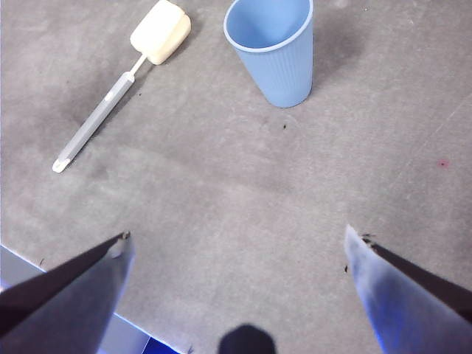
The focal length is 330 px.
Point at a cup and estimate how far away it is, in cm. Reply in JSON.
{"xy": [271, 51], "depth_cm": 28.7}
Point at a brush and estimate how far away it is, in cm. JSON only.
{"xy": [122, 88], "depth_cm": 46.3}
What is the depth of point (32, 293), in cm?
7.1
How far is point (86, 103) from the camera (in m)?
0.49
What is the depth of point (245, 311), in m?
0.31
